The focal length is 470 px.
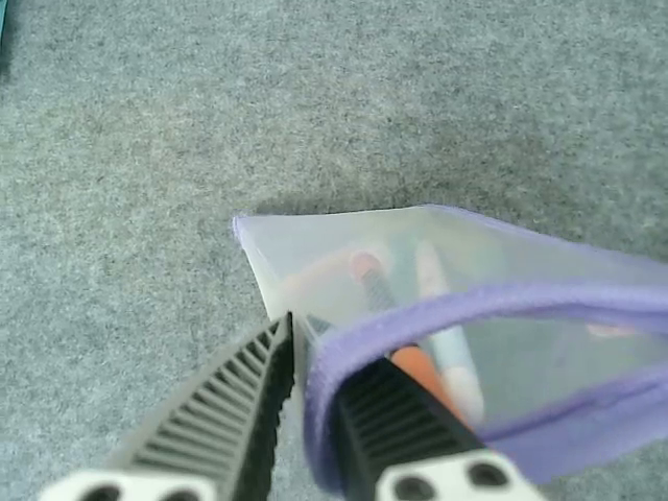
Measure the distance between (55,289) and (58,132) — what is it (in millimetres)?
111

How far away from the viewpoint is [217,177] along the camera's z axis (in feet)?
1.06

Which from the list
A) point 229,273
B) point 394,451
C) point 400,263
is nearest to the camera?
point 394,451

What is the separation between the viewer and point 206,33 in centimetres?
33.9

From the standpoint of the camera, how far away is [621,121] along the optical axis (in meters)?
0.32

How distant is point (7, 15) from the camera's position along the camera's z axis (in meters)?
0.35

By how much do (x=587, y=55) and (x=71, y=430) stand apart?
1.386 feet

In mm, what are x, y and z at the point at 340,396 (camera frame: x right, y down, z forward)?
(2, 32, 103)

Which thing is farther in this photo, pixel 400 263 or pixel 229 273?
pixel 229 273

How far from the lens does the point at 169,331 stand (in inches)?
12.12

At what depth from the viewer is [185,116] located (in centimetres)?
33.0

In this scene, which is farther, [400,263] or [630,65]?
[630,65]

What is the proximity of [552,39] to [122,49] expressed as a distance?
0.30 meters

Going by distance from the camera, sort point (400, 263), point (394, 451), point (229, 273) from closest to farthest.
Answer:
1. point (394, 451)
2. point (400, 263)
3. point (229, 273)

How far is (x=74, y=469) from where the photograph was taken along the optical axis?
0.30m

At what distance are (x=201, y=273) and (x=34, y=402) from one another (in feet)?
0.44

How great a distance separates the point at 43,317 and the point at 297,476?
0.20 meters

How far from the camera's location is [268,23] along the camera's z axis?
1.112ft

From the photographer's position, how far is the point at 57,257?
0.32m

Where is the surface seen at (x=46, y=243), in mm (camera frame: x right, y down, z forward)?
(-194, -5, 321)

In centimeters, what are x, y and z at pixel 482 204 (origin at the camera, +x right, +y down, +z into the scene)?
(10.0, -3.1, 31.2)

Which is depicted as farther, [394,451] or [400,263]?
[400,263]
